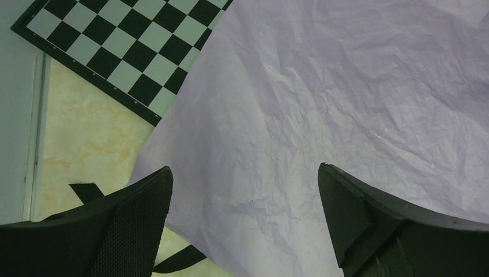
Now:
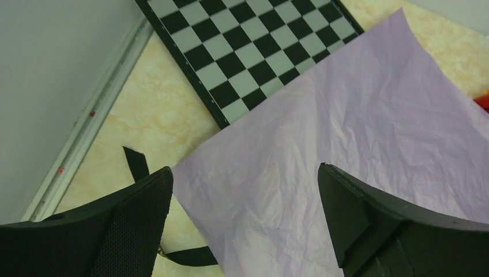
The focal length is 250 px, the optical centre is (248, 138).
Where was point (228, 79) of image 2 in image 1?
[142, 73]
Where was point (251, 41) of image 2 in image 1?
[152, 21]
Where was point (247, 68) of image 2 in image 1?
[158, 52]
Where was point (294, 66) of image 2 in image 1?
[206, 27]
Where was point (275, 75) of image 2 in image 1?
[190, 46]
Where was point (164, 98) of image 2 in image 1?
[90, 120]
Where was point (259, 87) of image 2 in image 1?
[177, 66]
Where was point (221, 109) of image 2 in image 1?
[148, 107]
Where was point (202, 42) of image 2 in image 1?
[101, 46]
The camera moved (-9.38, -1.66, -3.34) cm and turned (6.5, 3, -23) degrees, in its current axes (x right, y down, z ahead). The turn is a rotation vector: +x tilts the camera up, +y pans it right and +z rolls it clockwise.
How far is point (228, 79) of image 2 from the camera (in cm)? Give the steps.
Match in image 1: (142, 73)
Lens distortion: small
Corrected for the turn = (142, 73) rotated by (-6.5, -3, 23) degrees = (158, 63)
Parallax in x = 158 - 228 = -70 px
Pixels from centre = 158 - 248 = -90 px
Depth = (focal length · move right - pixels from centre · move ahead) / parallax = (250 · (-9.38) - (-90) · (-3.34)) / (-70) = (-2345 - 300.6) / (-70) = -2645.6 / (-70) = 37.8 cm
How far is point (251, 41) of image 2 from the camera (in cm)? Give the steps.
Match in image 1: (152, 21)
Lens distortion: small
Corrected for the turn = (152, 21) rotated by (-6.5, -3, 23) degrees = (189, 23)
Parallax in x = 189 - 251 = -62 px
Pixels from centre = 189 - 248 = -59 px
Depth = (focal length · move right - pixels from centre · move ahead) / parallax = (250 · (-9.38) - (-59) · (-3.34)) / (-62) = (-2345 - 197.06) / (-62) = -2542.06 / (-62) = 41.0 cm
